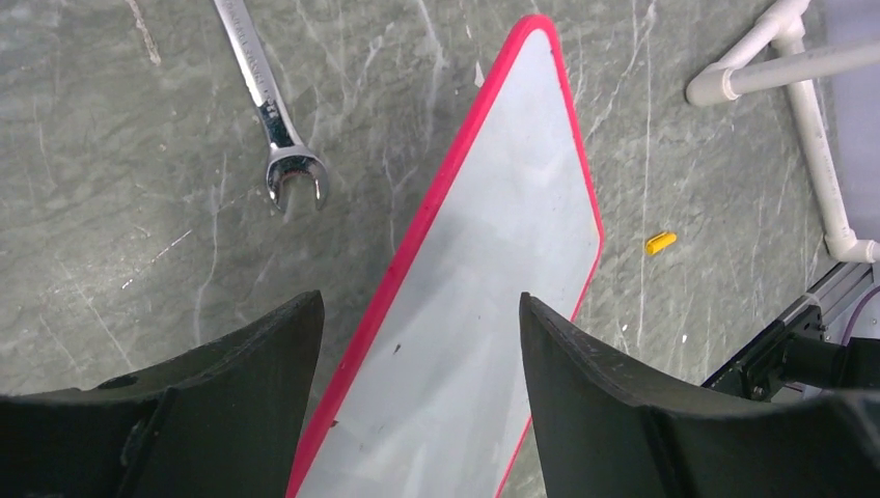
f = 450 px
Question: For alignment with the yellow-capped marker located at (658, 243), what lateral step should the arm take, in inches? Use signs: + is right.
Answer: 9.5

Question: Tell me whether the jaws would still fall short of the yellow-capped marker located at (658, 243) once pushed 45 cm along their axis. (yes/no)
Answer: no

